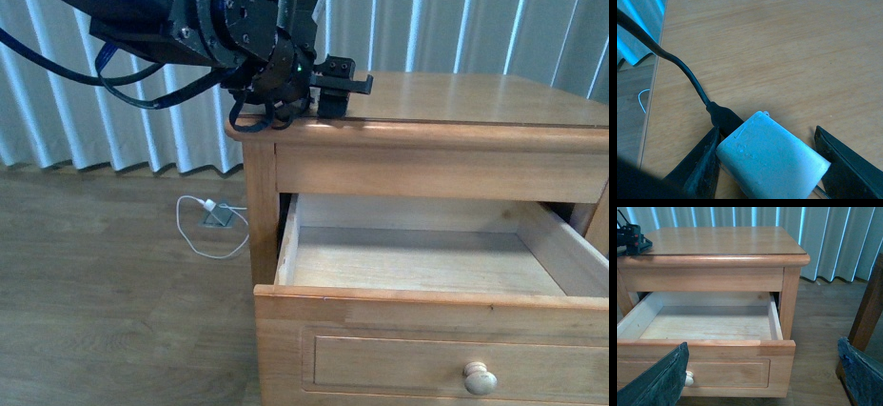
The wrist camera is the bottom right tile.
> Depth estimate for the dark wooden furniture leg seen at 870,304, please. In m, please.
0.531 m or so.
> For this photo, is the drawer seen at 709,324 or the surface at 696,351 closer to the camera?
Pretty sure it's the surface at 696,351.
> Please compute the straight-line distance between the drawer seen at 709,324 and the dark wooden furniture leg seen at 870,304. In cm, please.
Roughly 46.3 cm in a straight line.
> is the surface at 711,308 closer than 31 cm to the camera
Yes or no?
no
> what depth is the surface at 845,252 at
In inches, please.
50.8 in.
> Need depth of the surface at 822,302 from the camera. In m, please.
1.137 m from the camera.
